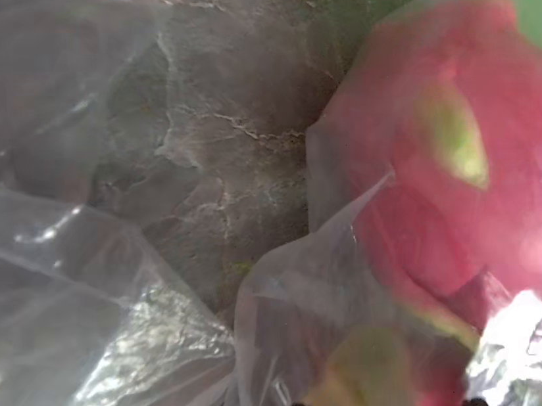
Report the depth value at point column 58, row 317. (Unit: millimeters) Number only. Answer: 135
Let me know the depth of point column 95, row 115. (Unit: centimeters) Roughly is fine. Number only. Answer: 14
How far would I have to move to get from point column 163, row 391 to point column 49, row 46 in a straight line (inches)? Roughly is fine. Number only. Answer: 4
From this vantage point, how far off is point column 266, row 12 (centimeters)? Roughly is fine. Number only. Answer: 16
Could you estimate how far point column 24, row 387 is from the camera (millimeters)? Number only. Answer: 132
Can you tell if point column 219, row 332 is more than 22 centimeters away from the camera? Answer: no
